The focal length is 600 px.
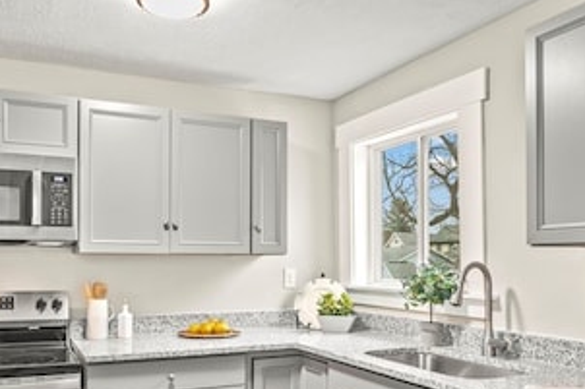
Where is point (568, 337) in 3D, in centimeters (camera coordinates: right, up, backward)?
(107, -57, -235)

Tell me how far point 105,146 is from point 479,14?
6.02 feet

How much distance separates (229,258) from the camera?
3.59m

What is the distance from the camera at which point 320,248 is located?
154 inches

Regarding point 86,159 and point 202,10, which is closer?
point 202,10

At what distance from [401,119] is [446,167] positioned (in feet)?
1.17

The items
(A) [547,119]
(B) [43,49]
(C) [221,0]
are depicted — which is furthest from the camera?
(B) [43,49]

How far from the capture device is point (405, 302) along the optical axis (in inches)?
122

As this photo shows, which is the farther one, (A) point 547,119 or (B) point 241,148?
(B) point 241,148

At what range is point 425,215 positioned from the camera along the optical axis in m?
3.34

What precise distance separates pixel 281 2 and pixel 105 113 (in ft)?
3.51

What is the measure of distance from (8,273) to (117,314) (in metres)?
0.59

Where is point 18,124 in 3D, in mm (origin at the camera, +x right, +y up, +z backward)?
(-1298, 321, -2843)

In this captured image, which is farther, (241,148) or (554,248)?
(241,148)

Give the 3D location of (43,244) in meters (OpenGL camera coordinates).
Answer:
(-1.25, -0.26, -2.96)

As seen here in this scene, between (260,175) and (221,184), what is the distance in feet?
0.79

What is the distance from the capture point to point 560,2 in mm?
2526

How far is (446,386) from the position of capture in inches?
76.0

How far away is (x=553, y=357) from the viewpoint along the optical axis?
2.37 metres

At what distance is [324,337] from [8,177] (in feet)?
5.77

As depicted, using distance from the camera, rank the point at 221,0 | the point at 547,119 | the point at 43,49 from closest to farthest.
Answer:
the point at 547,119 → the point at 221,0 → the point at 43,49

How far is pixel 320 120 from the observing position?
401 centimetres

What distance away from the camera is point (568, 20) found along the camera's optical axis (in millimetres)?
2085
